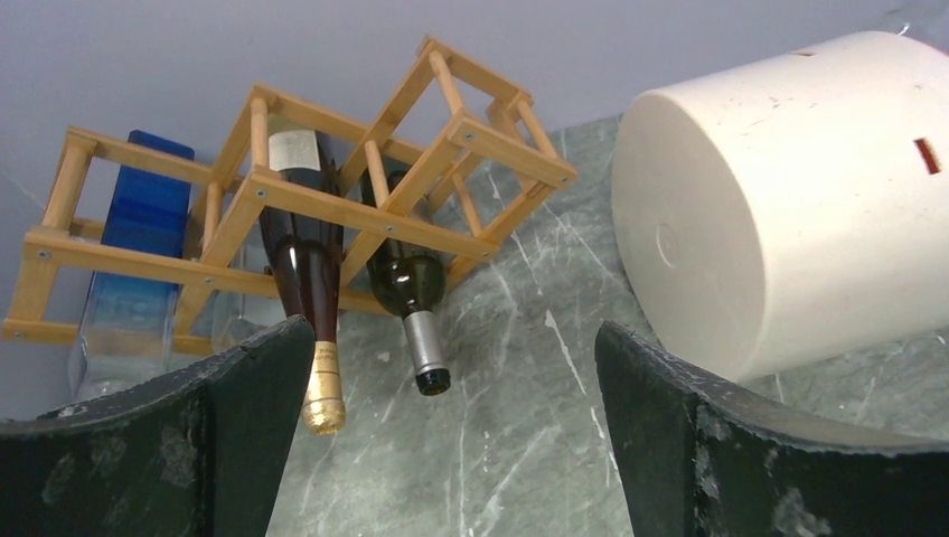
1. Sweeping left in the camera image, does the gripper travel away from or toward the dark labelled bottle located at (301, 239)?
toward
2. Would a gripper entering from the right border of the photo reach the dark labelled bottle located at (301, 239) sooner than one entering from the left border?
no
